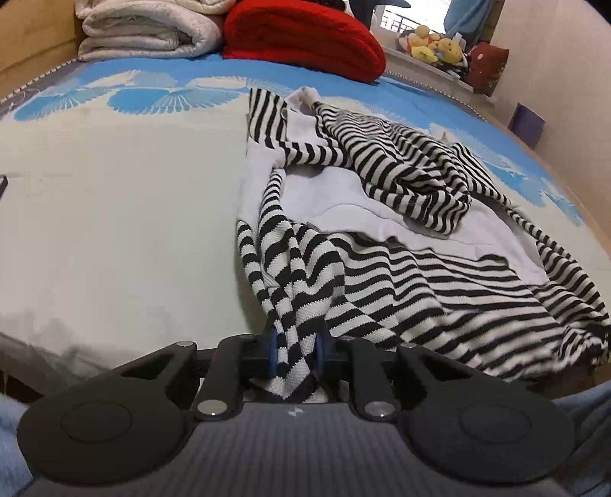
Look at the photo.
**Where along the depth axis is pixel column 496, row 174, counting from the camera in inches? Leave out the unit.**
23.1

**Find the depth of pixel column 311, row 112. (Unit: inches) Leave out the unit.**
17.7

**Tell me the distance from the viewpoint to pixel column 249, row 349. (Unit: inches) Leave out the unit.**
3.9

